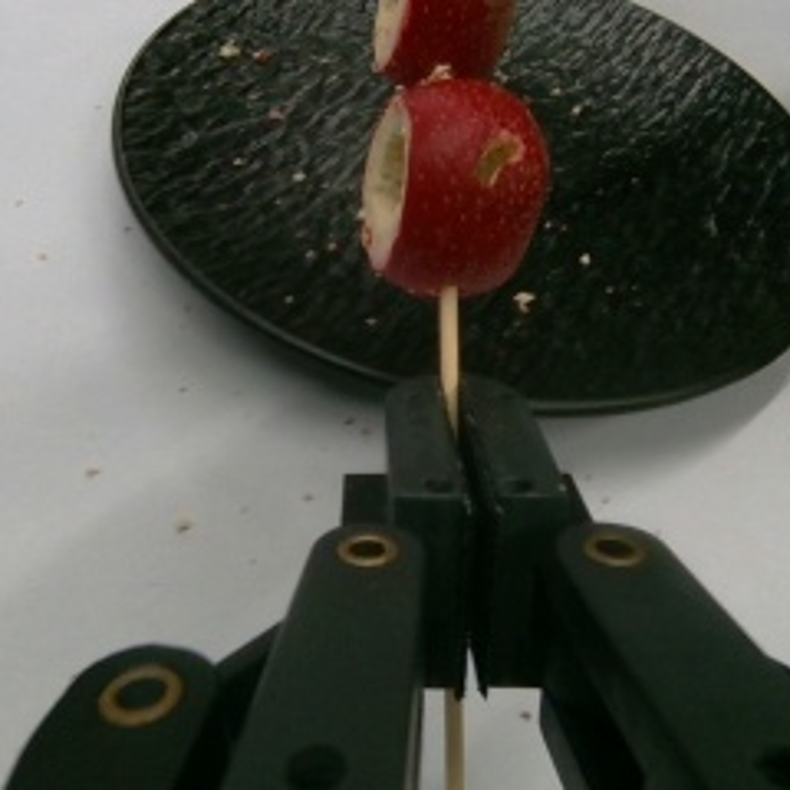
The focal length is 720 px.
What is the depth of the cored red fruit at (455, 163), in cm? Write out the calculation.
True span ≈ 2.6 cm
Edges: (455, 80), (455, 284)
Span in the image = 284 − 80 = 204 px
Distance from the camera = focal length × true span ÷ span in the image = 720 × 2.6 ÷ 204 = 9.2 cm
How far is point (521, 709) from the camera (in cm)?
13.2
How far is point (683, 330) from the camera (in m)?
0.175
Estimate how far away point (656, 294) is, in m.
0.188
